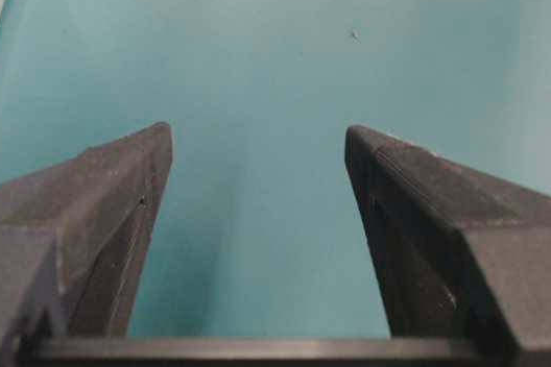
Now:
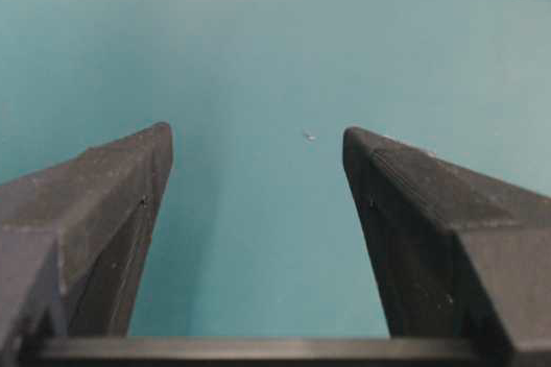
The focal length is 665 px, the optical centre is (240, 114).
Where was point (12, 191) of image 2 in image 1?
on the gripper
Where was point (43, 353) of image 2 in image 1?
on the gripper
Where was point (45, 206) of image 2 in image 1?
on the gripper
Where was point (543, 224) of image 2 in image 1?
on the gripper
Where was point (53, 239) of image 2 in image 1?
on the gripper
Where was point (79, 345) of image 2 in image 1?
on the gripper
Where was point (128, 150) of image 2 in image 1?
on the gripper
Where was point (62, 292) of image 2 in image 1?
on the gripper
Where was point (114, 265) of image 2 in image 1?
on the gripper
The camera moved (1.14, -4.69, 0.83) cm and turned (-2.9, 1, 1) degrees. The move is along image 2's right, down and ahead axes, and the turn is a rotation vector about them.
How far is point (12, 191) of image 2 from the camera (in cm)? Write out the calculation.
Match in image 1: it moves with the camera, so can't triangulate
Estimated depth ≈ 10.9 cm
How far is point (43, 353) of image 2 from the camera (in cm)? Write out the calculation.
Match in image 1: it moves with the camera, so can't triangulate
Estimated depth ≈ 8.5 cm
